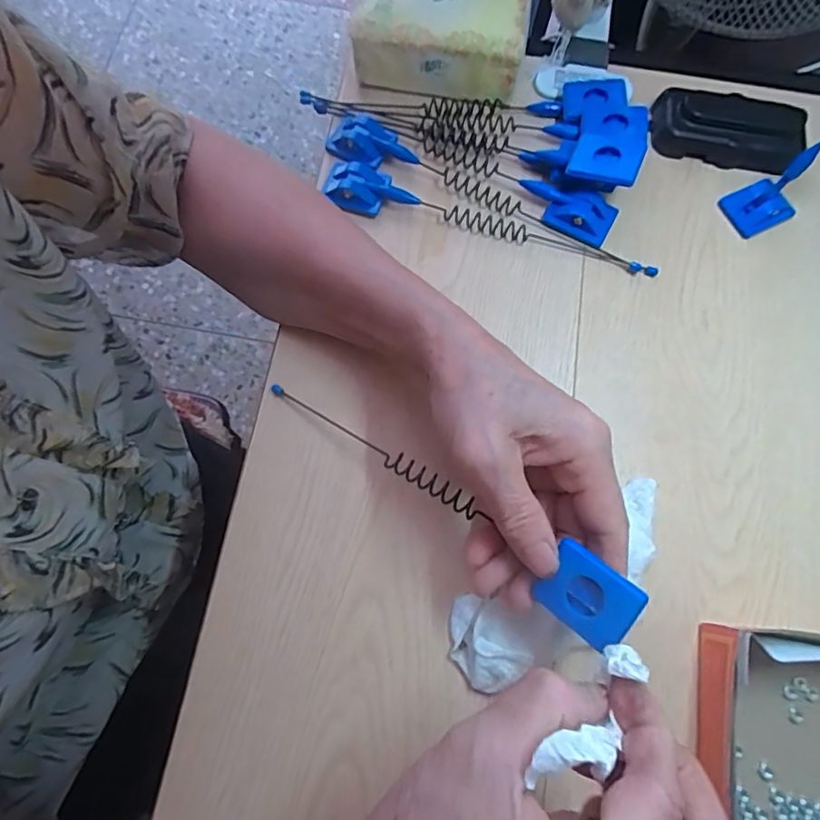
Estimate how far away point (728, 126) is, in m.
0.385
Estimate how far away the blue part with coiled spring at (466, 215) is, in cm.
37.3
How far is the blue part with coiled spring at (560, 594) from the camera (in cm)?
29.5
